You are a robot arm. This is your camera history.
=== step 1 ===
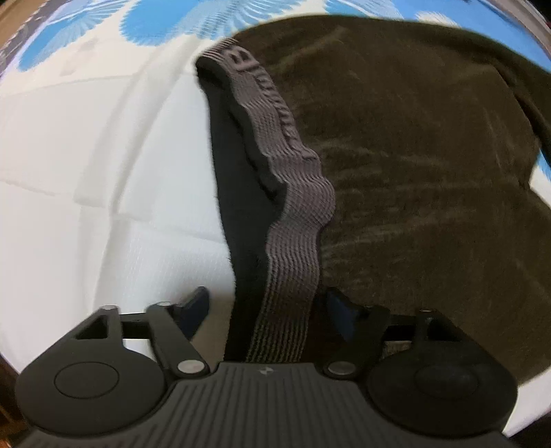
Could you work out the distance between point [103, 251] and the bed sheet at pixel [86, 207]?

Looks like 5 cm.

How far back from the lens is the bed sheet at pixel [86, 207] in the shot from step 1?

It's about 19 cm away.

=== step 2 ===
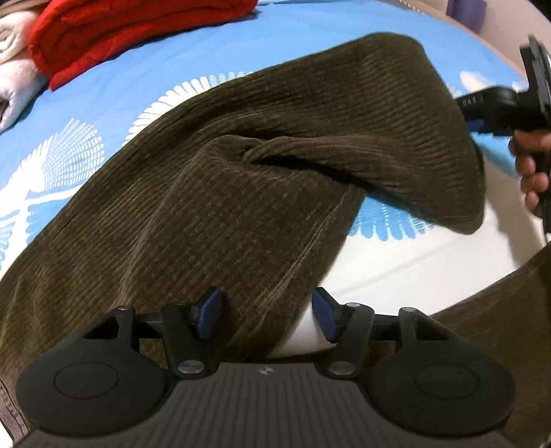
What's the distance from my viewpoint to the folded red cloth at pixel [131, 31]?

It's about 38 cm away.

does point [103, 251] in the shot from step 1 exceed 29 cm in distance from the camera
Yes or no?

No.

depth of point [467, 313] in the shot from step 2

It's roughly 16 cm from the lens.

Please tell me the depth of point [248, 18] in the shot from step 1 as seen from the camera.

Point [248, 18] in the shot from step 1 sits about 25 cm away.

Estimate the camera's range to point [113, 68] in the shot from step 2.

It's roughly 38 cm from the lens.

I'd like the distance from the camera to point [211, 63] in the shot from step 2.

About 34 cm.

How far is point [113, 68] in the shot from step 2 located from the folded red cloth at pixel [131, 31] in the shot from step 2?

The distance is about 11 cm.

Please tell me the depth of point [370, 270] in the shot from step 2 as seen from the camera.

Roughly 19 cm.

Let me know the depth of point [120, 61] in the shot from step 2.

Looks like 39 cm.

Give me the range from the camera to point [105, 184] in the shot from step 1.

Depth: 19 cm.

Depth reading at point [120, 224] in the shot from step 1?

Estimated at 19 cm.

